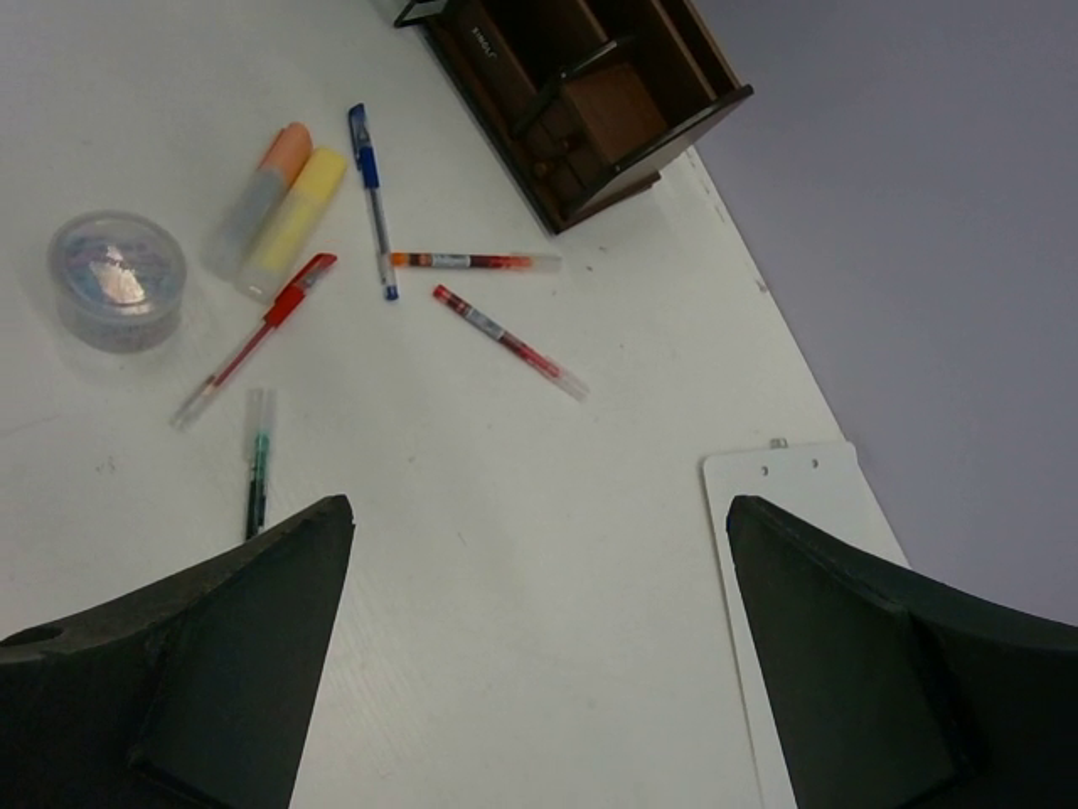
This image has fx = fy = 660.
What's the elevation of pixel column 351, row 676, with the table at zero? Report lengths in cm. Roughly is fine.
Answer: Its height is 0 centimetres.
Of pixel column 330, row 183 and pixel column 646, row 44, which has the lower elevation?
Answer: Pixel column 330, row 183 is lower.
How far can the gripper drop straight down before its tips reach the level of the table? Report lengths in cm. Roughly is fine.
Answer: The tips are 29 centimetres up.
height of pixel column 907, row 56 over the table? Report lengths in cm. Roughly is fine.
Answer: Its height is 20 centimetres.
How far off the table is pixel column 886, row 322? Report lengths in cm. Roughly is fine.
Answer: Its height is 9 centimetres.
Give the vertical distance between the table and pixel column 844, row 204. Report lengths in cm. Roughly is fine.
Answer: Its height is 11 centimetres.
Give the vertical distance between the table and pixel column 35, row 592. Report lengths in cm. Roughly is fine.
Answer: Its height is 0 centimetres.
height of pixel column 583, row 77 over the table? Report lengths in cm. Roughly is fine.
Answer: Its height is 9 centimetres.
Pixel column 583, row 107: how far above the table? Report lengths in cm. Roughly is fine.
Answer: Its height is 9 centimetres.
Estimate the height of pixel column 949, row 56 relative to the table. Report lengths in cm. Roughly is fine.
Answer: It's 23 centimetres up.
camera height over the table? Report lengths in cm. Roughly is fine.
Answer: The camera is at 41 centimetres.
